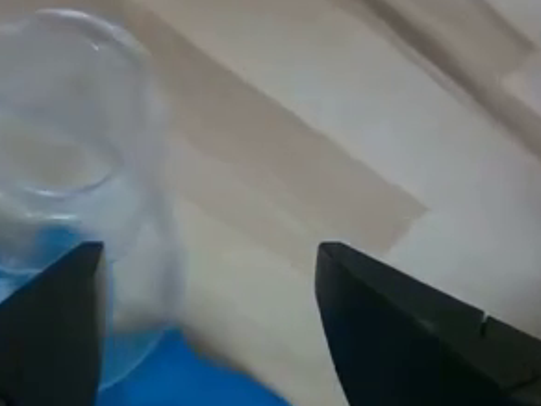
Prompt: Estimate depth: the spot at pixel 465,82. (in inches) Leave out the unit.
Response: 7.5

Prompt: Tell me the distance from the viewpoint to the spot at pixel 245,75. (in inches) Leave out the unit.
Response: 7.1

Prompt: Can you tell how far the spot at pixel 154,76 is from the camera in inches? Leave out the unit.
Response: 6.9

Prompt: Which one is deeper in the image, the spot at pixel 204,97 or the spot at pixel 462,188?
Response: spot at pixel 462,188

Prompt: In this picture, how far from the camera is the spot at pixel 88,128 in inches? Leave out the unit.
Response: 7.1

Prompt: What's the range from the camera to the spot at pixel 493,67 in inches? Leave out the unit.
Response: 7.5

